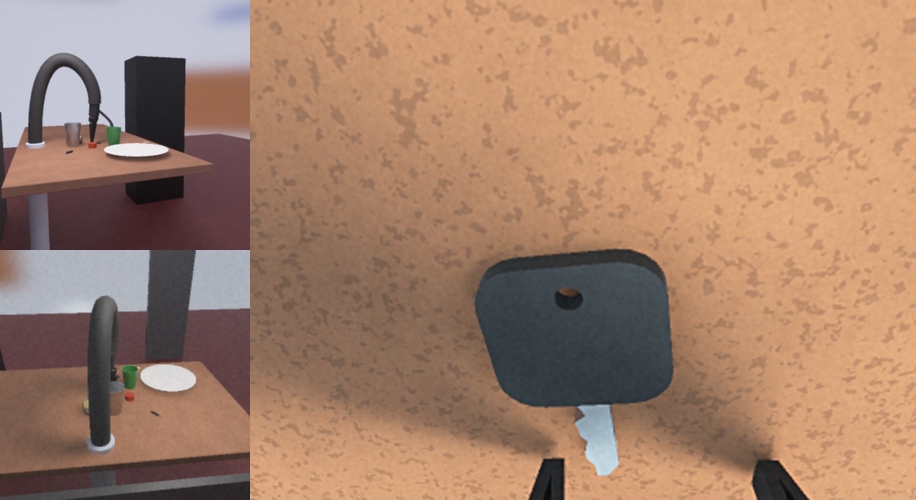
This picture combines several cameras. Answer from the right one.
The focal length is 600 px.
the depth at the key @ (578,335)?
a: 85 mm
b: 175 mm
a: 85 mm
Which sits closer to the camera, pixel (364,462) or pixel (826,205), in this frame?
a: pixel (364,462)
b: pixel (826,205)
b: pixel (826,205)
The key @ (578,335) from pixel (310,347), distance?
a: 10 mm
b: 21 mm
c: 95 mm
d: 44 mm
d: 44 mm
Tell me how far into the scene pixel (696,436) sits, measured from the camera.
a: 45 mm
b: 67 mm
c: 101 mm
c: 101 mm
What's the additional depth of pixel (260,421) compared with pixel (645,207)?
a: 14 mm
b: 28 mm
b: 28 mm
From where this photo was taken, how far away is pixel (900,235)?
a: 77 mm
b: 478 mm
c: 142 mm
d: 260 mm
a: 77 mm
